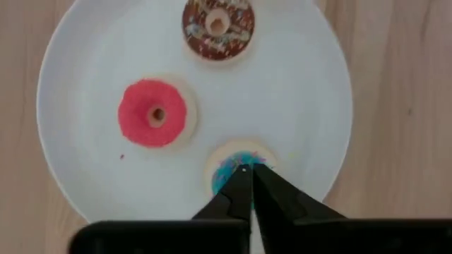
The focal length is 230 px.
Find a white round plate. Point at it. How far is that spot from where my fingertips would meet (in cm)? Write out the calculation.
Where the fingertips would meet: at (249, 169), depth ~ 11.0 cm
White round plate: at (77, 183), depth ~ 14.9 cm
Ahead = object depth - fingertip depth = 14.9 - 11.0 = 3.9 cm
Right of the fingertips ~ -10.9 cm
Down from the fingertips ~ 1.7 cm
Straight-line distance = sqrt(ahead**2 + right**2 + down**2) = sqrt(3.9**2 + (-10.9)**2 + 1.7**2) = 11.7 cm
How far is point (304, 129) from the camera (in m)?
0.15
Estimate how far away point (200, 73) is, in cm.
15.3
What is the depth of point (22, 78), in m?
0.16
